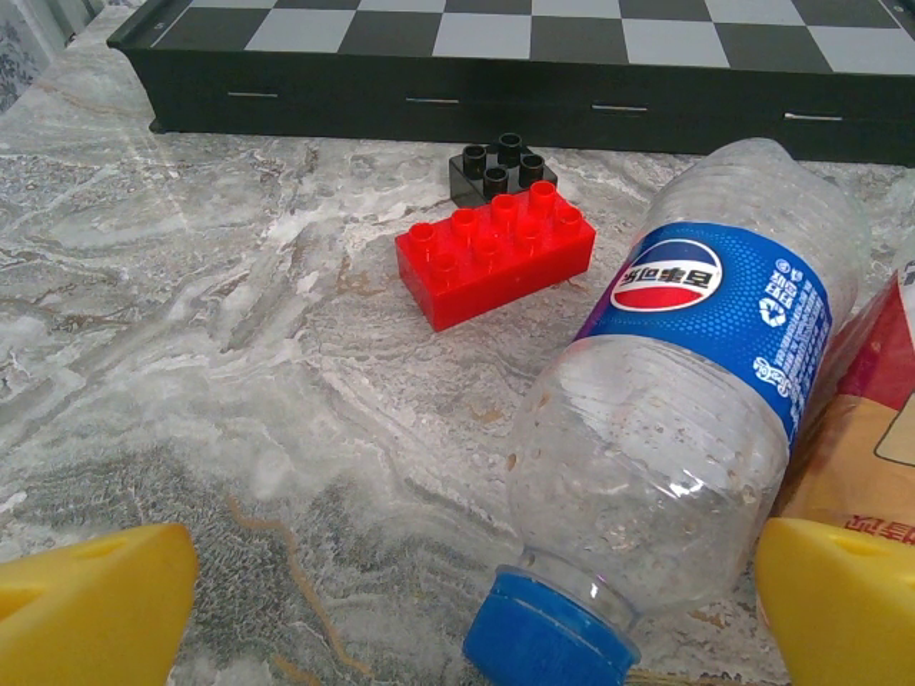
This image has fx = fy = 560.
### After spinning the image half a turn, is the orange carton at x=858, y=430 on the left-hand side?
Yes.

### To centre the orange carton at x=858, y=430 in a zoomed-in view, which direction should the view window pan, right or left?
Right.

